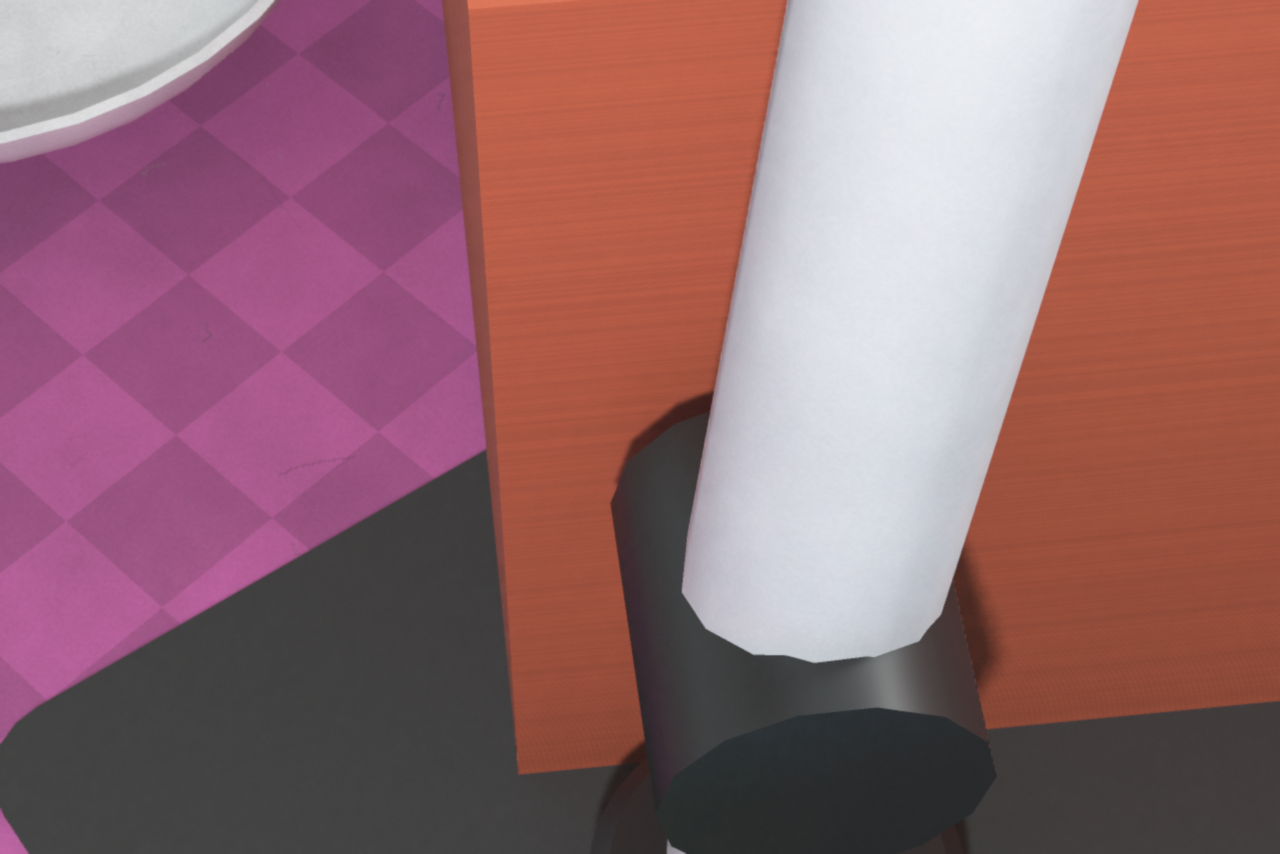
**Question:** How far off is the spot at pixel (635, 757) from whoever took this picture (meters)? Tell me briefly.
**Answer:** Depth: 0.604 meters.

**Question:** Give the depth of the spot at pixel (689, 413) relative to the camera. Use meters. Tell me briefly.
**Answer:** Approximately 0.509 meters.

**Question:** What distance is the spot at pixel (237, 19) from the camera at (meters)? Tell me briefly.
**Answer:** About 0.689 meters from the camera.

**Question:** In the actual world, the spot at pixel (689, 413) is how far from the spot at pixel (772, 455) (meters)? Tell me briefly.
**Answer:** Estimated: 0.090 meters.

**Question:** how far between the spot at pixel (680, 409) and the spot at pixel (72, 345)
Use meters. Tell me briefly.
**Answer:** The distance is about 0.204 meters.

